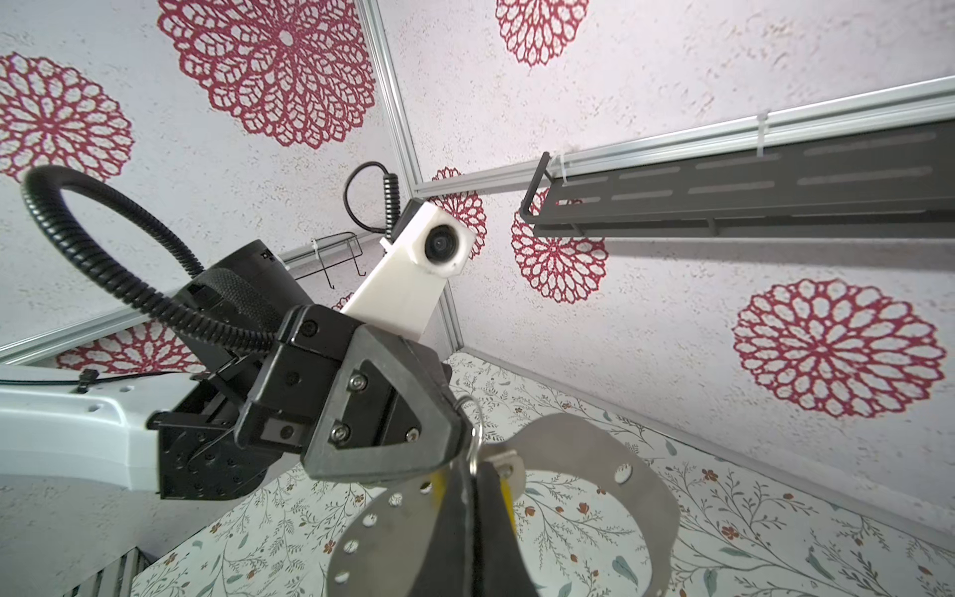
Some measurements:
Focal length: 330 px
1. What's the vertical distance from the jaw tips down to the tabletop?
About 37.0 cm
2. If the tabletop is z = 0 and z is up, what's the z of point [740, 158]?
About 38.6 cm
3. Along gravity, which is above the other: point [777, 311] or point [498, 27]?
Point [498, 27]
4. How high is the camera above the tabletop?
About 44.7 cm
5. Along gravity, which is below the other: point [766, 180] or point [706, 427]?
Point [706, 427]
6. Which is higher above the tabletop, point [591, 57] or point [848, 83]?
Point [591, 57]
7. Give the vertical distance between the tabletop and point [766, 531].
About 0.0 cm
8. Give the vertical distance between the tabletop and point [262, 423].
About 36.7 cm
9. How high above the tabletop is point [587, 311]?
About 15.8 cm
